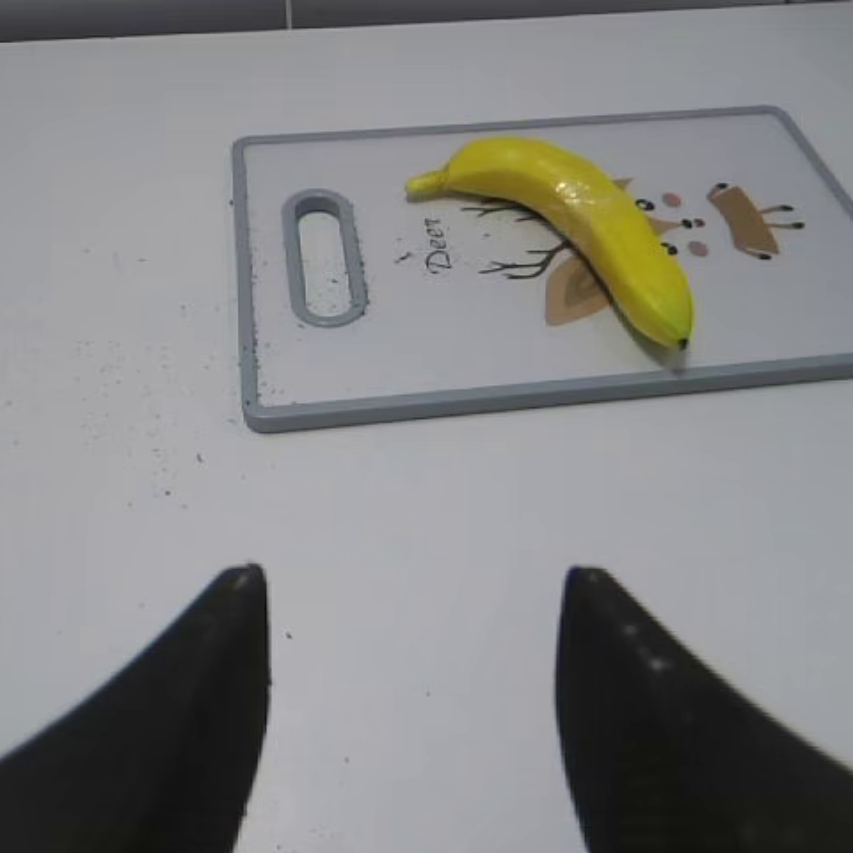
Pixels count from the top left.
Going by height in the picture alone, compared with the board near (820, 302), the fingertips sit lower.
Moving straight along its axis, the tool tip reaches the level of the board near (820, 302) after 35 cm.
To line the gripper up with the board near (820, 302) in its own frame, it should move 22 cm to the right and 4 cm down.
